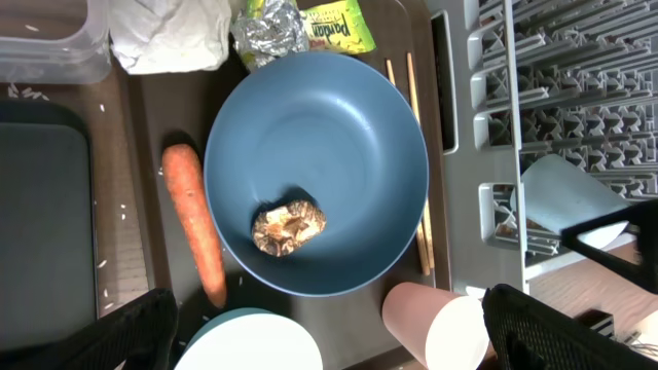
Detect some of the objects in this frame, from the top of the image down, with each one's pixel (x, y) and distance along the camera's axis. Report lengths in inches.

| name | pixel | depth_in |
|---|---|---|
| green snack wrapper | [340, 26] | 12.6 |
| crumpled aluminum foil | [275, 30] | 11.3 |
| clear plastic container | [42, 41] | 6.3 |
| gray dish rack | [522, 81] | 16.6 |
| brown tray | [160, 111] | 10.4 |
| blue plate | [329, 128] | 12.7 |
| carrot | [181, 165] | 9.7 |
| light blue cup | [559, 195] | 12.9 |
| wooden chopstick | [426, 222] | 14.7 |
| brown mushroom | [281, 231] | 11.2 |
| wooden chopstick | [421, 236] | 14.6 |
| pink cup | [442, 329] | 11.1 |
| light blue cup | [242, 338] | 9.7 |

